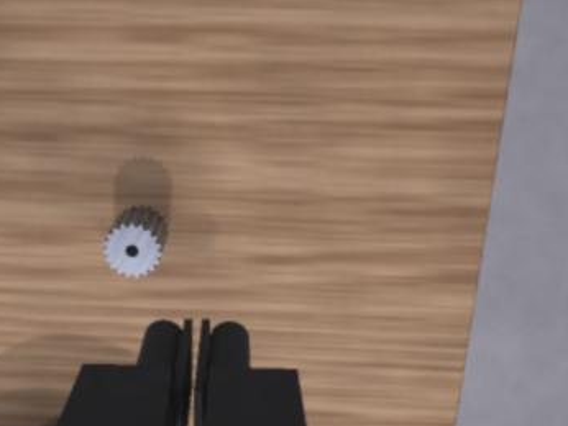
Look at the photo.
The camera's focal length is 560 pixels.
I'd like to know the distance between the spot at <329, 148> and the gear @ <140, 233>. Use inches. 3.7 inches
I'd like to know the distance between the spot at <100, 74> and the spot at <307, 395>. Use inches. 7.7 inches
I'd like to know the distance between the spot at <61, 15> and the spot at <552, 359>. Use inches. 53.6 inches
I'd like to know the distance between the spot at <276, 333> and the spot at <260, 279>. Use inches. 1.3 inches
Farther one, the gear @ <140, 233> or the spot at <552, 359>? the spot at <552, 359>
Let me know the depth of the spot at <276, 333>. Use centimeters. 29.5 centimeters
